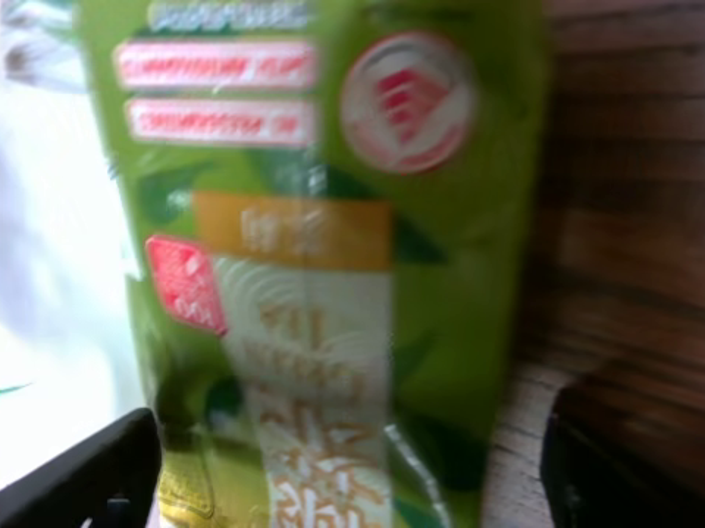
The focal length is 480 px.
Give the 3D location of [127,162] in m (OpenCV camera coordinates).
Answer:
(-0.037, -0.017, 0.078)

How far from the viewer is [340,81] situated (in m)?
0.064

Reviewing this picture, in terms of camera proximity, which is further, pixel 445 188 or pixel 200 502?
pixel 200 502

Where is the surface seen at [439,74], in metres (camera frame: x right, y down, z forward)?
(0.012, -0.026, 0.064)

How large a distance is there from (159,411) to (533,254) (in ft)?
0.255

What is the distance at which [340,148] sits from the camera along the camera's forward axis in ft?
0.219

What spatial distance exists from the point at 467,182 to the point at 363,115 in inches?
0.68

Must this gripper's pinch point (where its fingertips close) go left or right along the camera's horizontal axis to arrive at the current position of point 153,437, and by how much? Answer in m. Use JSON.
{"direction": "left", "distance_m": 0.038}

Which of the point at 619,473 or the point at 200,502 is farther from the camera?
the point at 200,502

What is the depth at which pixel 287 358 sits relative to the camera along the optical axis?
80mm

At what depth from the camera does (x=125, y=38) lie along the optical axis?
7.3cm

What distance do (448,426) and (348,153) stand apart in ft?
0.155

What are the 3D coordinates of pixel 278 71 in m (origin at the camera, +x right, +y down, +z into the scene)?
(-0.010, -0.027, 0.066)

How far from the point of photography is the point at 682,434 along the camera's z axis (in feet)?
0.279

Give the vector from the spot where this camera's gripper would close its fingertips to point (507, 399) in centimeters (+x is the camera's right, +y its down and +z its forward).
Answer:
(3.3, -0.6, 0.4)

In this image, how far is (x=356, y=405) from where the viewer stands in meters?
0.080

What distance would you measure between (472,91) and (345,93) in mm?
17

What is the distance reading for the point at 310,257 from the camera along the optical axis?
0.238 ft

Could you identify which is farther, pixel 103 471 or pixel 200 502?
pixel 200 502

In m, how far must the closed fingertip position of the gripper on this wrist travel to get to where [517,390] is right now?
0.036

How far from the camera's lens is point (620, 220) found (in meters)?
0.081

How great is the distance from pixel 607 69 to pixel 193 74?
0.065 metres

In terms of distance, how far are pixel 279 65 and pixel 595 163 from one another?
0.054 metres

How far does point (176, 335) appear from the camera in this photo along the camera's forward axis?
0.085 m
